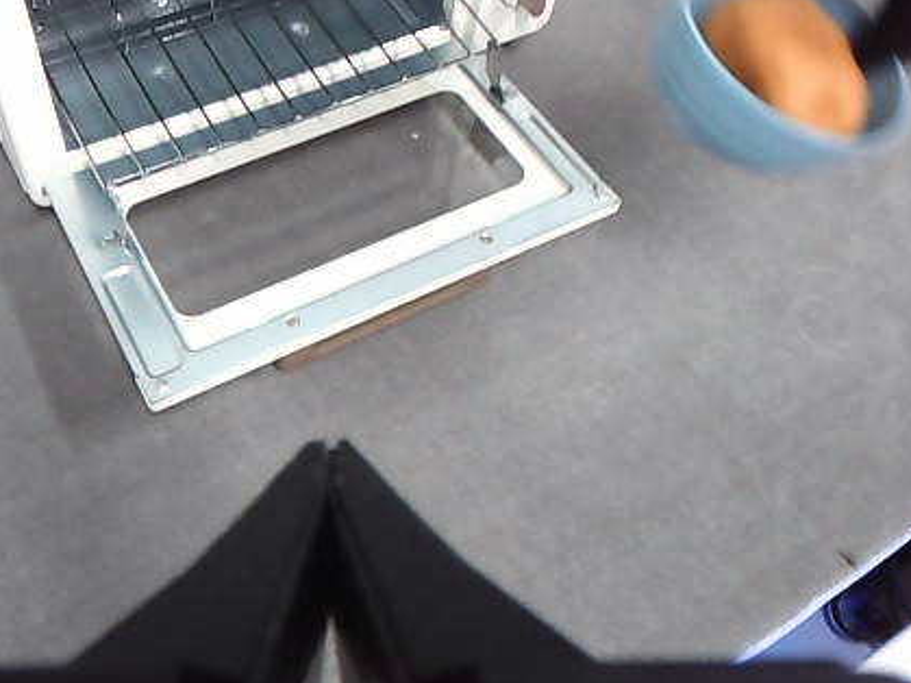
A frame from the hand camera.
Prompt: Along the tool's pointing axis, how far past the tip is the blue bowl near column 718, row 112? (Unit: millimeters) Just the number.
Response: 332

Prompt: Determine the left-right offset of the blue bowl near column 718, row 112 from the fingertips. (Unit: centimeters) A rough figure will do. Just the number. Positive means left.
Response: -17

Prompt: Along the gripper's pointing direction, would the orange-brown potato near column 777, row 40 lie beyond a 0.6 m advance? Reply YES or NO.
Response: NO

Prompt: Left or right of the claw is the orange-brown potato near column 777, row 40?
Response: right

